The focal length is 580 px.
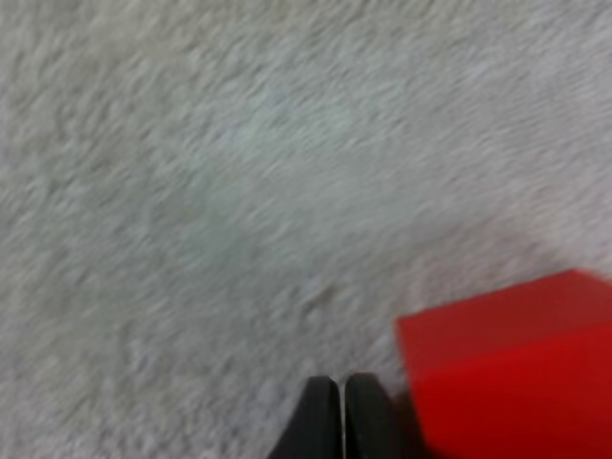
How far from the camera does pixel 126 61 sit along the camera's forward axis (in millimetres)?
129

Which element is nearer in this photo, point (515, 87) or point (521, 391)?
point (521, 391)

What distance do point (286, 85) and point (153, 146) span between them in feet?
0.107

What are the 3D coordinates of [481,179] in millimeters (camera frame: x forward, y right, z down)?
(124, 35, -13)

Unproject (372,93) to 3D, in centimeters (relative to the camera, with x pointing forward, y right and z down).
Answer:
(12.5, 1.2, -3.1)

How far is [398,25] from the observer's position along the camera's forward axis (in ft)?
0.403

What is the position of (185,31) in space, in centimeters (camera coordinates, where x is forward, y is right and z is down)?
(12.7, -2.9, -4.5)

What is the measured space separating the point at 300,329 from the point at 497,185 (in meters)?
0.053

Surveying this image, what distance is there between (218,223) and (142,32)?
44mm

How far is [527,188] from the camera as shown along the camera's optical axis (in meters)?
0.123

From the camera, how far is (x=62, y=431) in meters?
0.138

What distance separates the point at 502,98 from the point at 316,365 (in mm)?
70

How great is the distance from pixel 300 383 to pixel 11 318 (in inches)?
2.72

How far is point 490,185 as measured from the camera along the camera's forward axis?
124mm

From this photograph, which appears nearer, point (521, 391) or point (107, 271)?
point (521, 391)

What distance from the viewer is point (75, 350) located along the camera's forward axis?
0.136 metres

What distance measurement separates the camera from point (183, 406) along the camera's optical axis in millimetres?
134

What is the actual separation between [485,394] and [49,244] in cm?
10.0

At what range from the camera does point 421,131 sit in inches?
4.89

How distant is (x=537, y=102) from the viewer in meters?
0.121

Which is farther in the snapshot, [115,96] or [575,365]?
[115,96]
